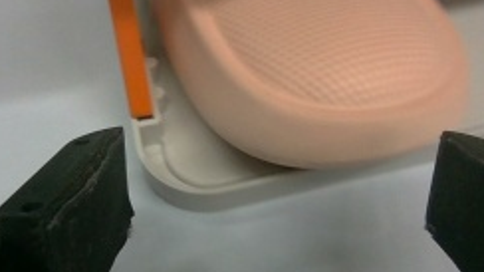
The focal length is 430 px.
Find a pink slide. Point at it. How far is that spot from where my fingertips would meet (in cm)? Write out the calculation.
Where the fingertips would meet: pixel (276, 171), depth: about 11.4 cm
Pink slide: pixel (312, 38), depth: about 12.1 cm
Forward = object depth - fingertip depth = 12.1 - 11.4 = 0.7 cm
Right of the fingertips: about 1.1 cm
Down from the fingertips: about -3.7 cm
Distance = sqrt(forward^2 + right^2 + down^2) = sqrt(0.7^2 + 1.1^2 + (-3.7)^2) = 3.9 cm
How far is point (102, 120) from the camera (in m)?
0.150
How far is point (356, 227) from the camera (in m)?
0.130
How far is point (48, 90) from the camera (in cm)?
15.7
